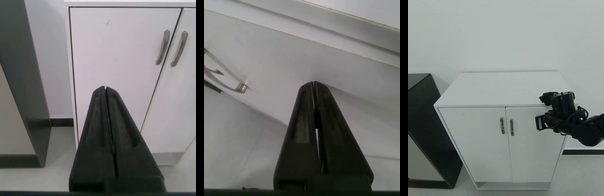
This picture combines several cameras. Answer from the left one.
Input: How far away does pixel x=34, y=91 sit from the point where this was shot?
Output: 820 mm
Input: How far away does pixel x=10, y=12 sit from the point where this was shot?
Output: 555 mm
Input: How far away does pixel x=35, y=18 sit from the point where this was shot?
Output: 719 mm
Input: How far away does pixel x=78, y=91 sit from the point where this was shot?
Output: 625 mm
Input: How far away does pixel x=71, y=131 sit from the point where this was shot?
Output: 1133 mm
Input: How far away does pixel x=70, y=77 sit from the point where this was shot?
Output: 575 mm
